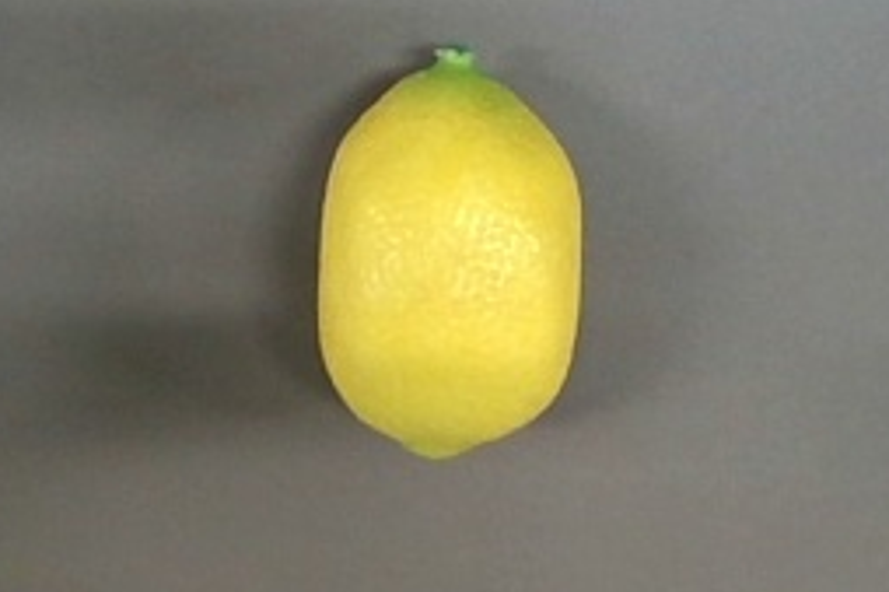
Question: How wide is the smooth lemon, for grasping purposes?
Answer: 5.9 cm.

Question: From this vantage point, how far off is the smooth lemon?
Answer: 28.9 cm.

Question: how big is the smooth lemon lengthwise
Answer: 9.6 cm.

